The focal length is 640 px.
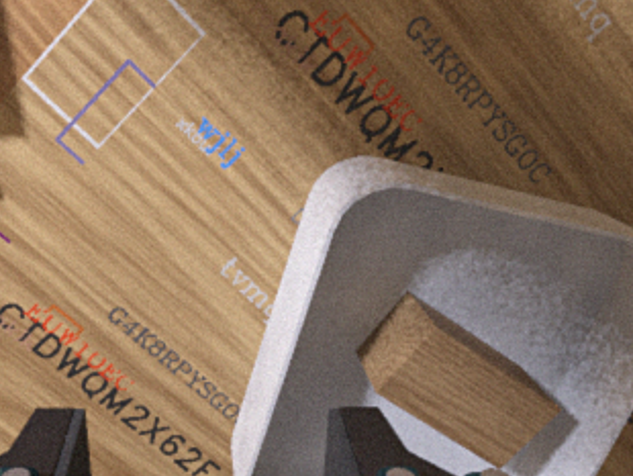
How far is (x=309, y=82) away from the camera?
280 millimetres

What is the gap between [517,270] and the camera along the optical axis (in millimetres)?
327

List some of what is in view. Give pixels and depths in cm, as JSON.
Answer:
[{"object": "block", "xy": [454, 381], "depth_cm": 29.7}, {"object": "tray", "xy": [482, 282], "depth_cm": 32.6}]

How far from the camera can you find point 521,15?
28.8 cm

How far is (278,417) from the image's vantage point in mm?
332

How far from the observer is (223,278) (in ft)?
0.994
